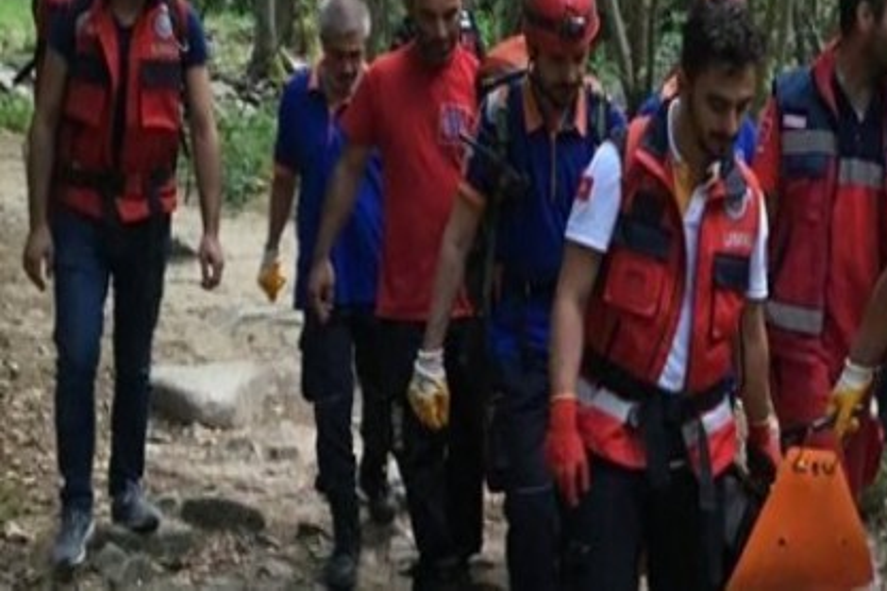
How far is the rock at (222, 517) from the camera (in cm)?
743.0
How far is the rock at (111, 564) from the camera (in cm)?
677.7
